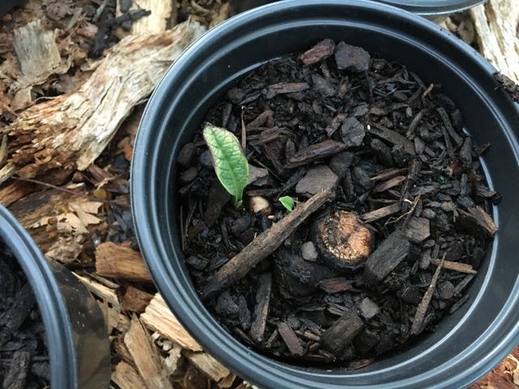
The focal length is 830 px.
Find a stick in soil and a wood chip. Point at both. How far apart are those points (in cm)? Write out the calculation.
Stick in soil: pixel (262, 246), depth ≈ 41.6 cm
Wood chip: pixel (425, 302), depth ≈ 42.5 cm
Gap in the image plane ≈ 8.8 cm
Depth gap = 42.5 − 41.6 = 0.9 cm
Total distance = √(gap in the image plane² + depth gap²) = √(8.8² + 0.9²) = 8.8 cm
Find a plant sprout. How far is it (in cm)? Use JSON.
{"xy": [228, 160], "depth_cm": 40.9}
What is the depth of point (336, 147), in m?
0.43
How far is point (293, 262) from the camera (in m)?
0.42
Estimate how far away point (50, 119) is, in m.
0.48
